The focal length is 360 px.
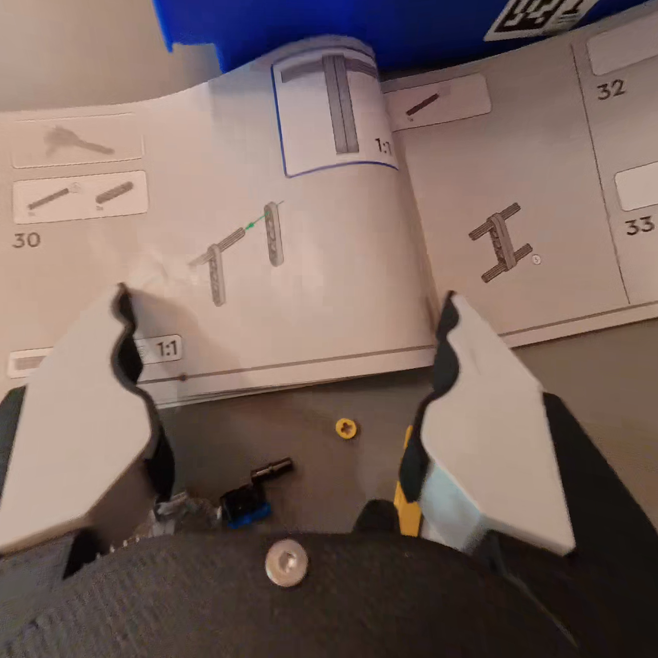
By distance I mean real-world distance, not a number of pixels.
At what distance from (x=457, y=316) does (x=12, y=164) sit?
18.4 centimetres

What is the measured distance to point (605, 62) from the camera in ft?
0.527

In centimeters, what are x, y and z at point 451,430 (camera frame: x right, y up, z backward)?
(2.4, -2.1, -7.8)

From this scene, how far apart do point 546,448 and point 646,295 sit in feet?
0.440

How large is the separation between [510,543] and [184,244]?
134 millimetres

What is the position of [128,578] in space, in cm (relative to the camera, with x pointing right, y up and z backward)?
(-2.8, -3.4, -4.7)

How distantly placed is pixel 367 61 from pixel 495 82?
0.064 metres

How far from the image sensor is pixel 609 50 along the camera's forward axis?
160mm

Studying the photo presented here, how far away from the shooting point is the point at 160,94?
14.9 cm

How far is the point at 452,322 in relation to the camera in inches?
4.81

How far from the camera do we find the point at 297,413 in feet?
0.469

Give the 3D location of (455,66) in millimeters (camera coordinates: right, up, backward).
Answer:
(56, 120, -166)

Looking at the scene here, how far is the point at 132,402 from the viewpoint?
0.076 metres

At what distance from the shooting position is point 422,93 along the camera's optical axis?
0.163 meters

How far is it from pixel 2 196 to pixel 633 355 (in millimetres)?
272

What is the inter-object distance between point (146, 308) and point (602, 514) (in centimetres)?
14.0

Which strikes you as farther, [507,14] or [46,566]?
[507,14]

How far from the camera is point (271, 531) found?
0.446ft

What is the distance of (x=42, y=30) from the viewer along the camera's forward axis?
14.3 centimetres
